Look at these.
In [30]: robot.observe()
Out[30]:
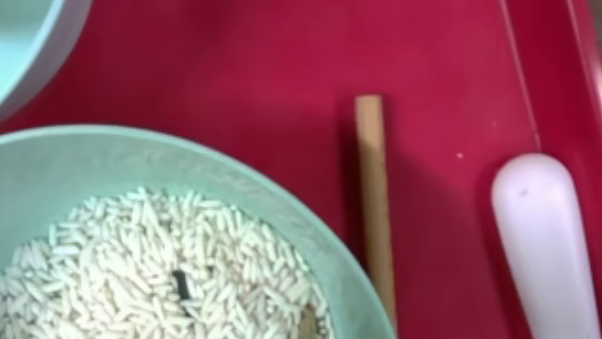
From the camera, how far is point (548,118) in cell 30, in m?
0.16 m
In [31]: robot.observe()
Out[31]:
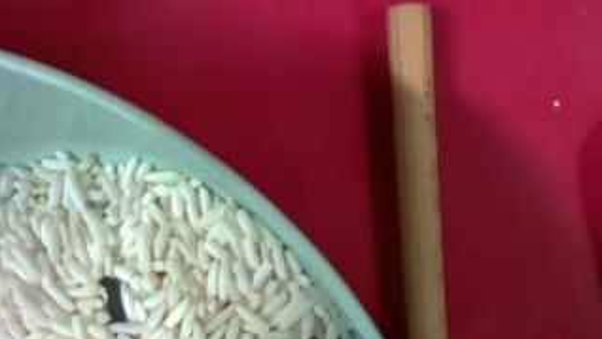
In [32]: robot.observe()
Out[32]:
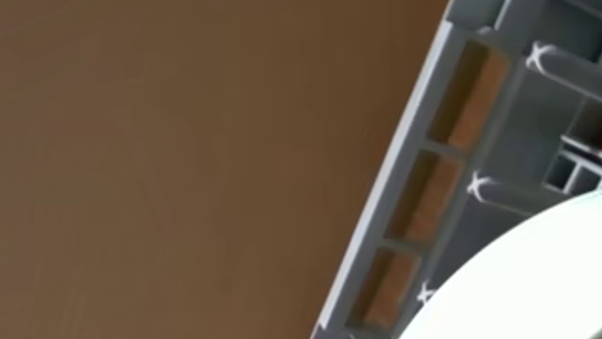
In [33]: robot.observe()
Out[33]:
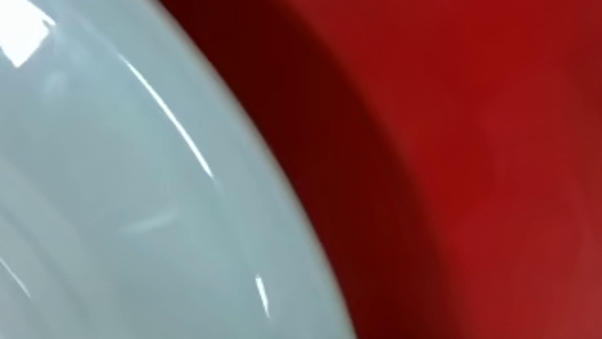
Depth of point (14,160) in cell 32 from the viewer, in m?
0.39 m
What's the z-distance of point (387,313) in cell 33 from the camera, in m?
0.09 m
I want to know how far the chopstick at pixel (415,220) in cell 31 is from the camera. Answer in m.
0.10 m
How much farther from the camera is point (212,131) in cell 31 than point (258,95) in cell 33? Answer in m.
0.02 m
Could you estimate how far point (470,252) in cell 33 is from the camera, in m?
0.09 m
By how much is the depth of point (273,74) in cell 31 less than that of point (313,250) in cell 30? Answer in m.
0.03 m
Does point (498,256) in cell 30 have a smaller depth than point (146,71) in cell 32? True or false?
true
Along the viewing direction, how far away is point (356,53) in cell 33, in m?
0.08 m
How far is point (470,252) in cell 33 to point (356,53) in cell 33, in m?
0.03 m
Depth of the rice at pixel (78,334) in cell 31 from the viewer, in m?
0.10 m
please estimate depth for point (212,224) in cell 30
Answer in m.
0.16 m
